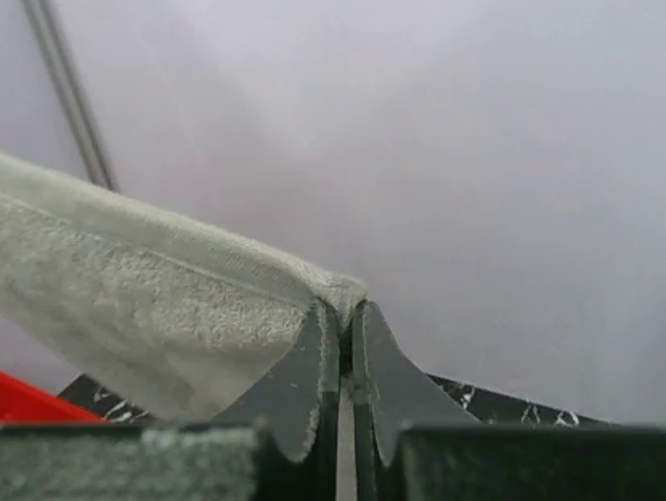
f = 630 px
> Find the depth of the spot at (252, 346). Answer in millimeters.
Estimated at 171 mm.
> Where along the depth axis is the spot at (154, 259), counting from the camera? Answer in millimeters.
I'd say 181 mm.
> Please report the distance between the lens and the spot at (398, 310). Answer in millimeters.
880 mm from the camera.
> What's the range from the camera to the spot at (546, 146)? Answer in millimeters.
Around 636 mm.
